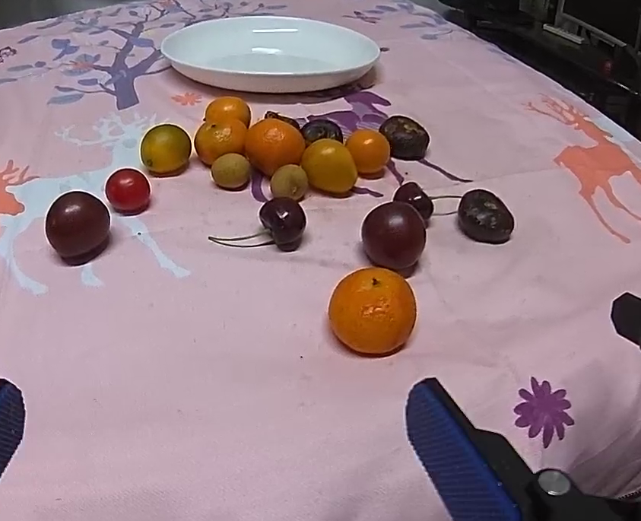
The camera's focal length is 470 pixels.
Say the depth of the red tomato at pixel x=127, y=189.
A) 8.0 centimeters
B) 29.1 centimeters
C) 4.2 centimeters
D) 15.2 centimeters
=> B
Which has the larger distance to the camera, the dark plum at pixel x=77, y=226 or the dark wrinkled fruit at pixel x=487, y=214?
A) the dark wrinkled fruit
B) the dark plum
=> A
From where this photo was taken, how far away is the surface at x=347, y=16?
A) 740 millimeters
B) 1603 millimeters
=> A
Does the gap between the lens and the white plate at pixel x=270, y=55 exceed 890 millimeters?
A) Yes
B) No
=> B
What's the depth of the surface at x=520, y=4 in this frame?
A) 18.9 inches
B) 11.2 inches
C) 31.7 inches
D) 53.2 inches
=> D
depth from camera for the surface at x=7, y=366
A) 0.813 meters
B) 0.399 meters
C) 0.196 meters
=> C
